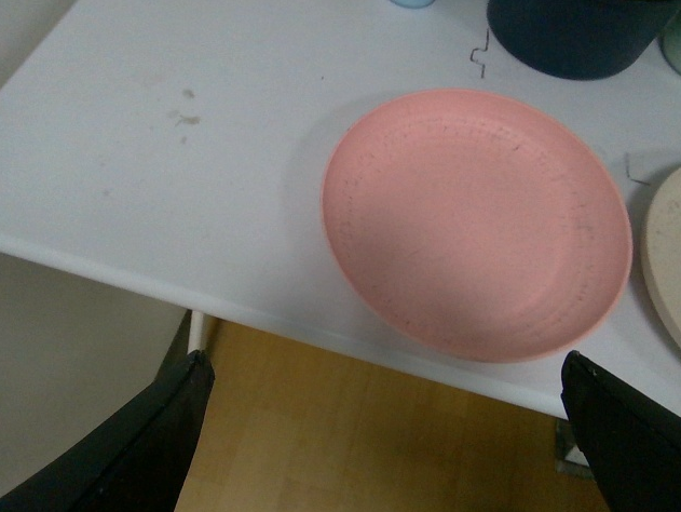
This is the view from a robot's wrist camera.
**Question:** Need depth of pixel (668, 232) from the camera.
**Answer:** Around 32.8 cm.

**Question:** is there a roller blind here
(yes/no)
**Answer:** no

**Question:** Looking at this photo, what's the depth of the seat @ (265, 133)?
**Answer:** I don't see the seat anywhere in the frame.

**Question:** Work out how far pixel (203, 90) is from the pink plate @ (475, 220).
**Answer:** Estimated: 25.9 cm.

